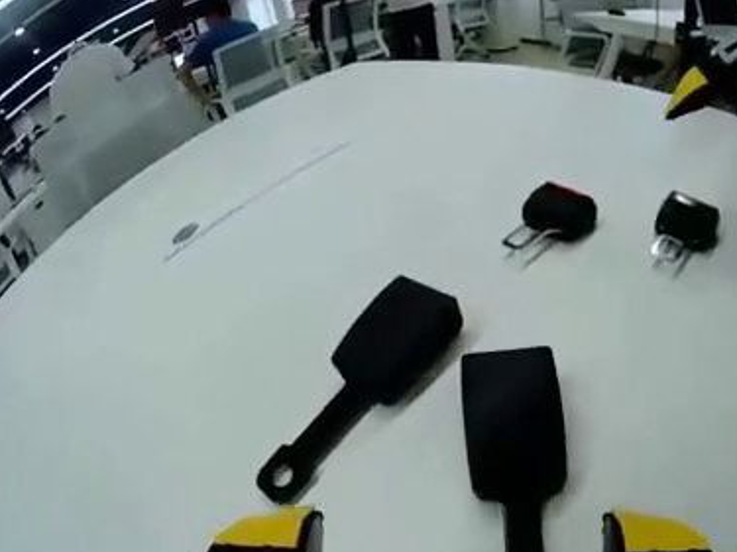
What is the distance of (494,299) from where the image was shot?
258 mm

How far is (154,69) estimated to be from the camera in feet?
3.131

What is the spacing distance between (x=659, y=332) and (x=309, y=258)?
0.267 meters

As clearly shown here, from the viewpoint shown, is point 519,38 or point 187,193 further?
point 519,38

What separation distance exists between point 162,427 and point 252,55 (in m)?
2.501

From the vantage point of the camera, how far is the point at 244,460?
218 millimetres

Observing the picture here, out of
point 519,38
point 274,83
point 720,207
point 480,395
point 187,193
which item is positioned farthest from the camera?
point 519,38

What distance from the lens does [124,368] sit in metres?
0.310

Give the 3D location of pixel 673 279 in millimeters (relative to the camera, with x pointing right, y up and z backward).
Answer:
(204, 1, -227)

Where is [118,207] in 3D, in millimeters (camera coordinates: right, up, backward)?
(-449, 128, -640)

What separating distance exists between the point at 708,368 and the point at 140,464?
365mm

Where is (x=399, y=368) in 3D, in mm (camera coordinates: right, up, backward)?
(16, -48, -214)

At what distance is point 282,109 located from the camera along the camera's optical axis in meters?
0.770

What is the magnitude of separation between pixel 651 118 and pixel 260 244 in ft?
1.647

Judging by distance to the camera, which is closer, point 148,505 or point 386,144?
point 148,505

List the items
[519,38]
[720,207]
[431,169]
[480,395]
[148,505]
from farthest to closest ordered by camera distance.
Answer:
1. [519,38]
2. [431,169]
3. [720,207]
4. [148,505]
5. [480,395]

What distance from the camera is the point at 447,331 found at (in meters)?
0.231

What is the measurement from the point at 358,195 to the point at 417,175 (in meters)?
0.062

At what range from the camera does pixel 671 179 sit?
1.032ft

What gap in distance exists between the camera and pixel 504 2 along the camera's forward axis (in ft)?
11.558

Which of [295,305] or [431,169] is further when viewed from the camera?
[431,169]

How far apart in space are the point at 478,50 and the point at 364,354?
13.629 feet

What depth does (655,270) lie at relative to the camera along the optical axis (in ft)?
0.783
